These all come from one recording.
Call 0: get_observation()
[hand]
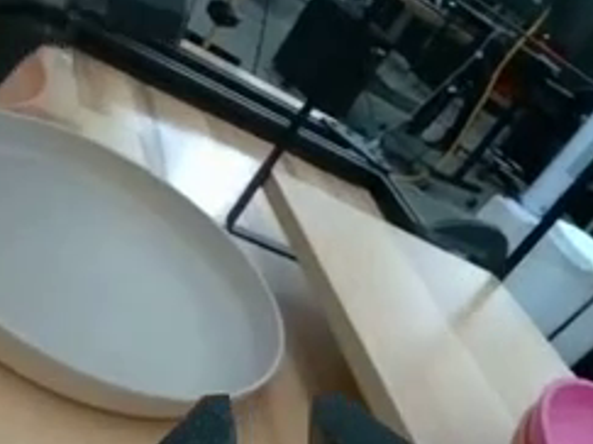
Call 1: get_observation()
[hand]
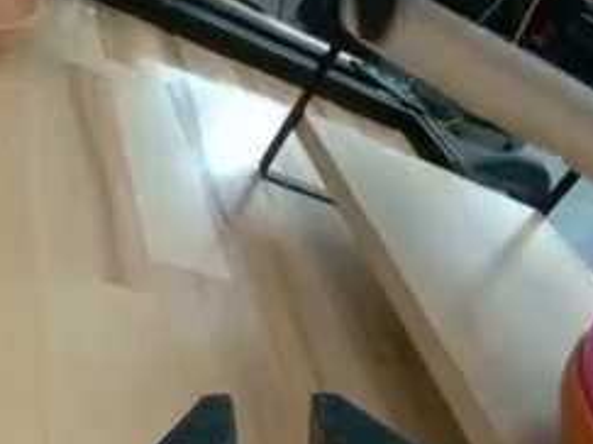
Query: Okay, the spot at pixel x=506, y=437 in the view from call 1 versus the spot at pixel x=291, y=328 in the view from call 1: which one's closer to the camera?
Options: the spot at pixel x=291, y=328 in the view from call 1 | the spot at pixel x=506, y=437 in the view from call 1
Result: the spot at pixel x=506, y=437 in the view from call 1
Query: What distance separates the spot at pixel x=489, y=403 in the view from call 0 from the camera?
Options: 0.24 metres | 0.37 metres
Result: 0.37 metres
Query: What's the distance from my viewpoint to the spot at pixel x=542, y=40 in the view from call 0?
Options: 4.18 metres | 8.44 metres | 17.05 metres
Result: 4.18 metres
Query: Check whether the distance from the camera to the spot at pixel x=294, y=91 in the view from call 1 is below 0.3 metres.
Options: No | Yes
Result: No
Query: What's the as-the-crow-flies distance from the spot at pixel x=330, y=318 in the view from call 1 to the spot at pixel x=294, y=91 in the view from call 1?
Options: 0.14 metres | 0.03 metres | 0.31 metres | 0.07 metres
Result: 0.31 metres
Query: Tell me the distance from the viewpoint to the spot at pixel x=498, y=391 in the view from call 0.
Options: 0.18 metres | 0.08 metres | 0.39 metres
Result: 0.39 metres
